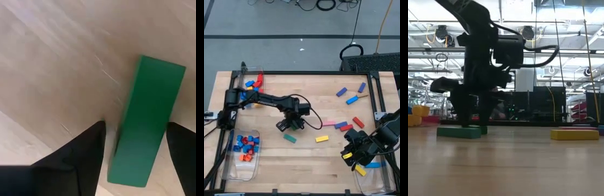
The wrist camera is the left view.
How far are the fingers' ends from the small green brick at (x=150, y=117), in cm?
Approximately 1.6 centimetres.
